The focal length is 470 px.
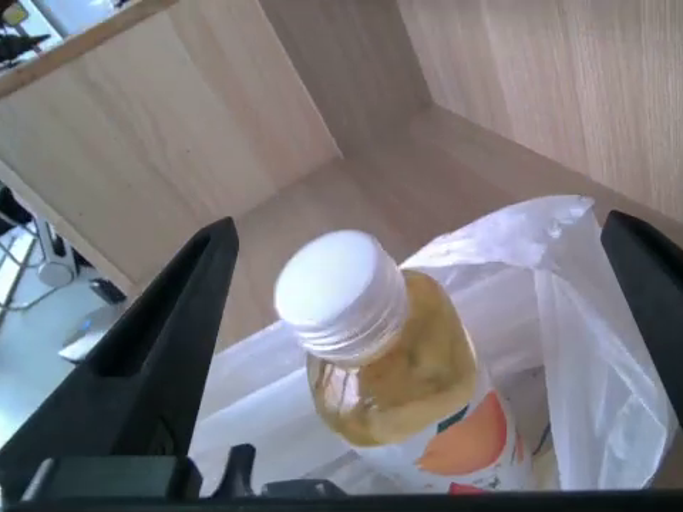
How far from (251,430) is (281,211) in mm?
310

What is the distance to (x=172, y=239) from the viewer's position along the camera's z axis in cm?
61.0

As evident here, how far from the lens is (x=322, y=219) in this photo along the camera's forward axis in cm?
49.5

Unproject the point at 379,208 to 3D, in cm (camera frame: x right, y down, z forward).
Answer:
(3.9, -4.9, 46.8)

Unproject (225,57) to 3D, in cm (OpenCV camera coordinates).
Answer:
(-12.7, -22.1, 52.4)

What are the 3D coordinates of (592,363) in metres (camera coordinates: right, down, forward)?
(0.102, 0.044, 0.180)

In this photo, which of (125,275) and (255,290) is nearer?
(255,290)

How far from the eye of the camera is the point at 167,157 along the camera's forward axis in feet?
1.837

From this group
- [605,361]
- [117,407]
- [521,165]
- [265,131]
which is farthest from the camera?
[265,131]

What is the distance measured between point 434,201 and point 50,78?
41.1 cm

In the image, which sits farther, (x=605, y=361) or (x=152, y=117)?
(x=152, y=117)

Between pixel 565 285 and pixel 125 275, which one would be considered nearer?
pixel 565 285

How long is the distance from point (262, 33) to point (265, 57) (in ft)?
0.083

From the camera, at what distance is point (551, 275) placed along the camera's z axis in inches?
7.07

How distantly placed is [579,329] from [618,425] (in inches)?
1.65

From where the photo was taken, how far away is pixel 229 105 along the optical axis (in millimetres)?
549

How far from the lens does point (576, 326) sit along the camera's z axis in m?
0.180

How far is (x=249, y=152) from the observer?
581 mm

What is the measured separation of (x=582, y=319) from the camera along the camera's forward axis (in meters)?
0.179

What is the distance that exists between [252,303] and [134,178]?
246 mm

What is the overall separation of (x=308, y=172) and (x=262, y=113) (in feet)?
0.295

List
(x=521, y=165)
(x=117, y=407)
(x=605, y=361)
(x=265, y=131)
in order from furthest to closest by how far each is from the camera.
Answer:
(x=265, y=131), (x=521, y=165), (x=605, y=361), (x=117, y=407)

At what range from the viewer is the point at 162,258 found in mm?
618
